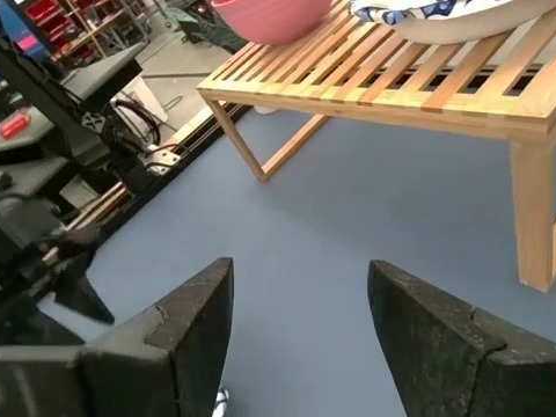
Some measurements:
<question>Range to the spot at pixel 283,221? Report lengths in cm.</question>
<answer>50.2 centimeters</answer>
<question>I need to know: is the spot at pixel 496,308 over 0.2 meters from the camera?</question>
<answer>yes</answer>
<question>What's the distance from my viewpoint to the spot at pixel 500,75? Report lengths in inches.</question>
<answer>9.0 inches</answer>
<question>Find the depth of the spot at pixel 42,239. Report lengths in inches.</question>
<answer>13.7 inches</answer>
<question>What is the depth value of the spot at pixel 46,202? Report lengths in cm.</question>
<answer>34.4 centimeters</answer>
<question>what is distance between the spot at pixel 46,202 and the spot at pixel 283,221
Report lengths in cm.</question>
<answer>27.4 centimeters</answer>
